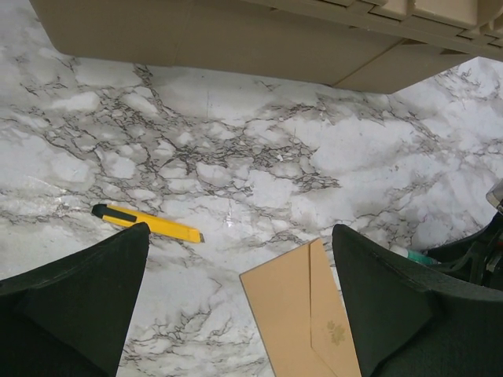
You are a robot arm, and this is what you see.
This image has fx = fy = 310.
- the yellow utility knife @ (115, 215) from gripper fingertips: 0.181 m
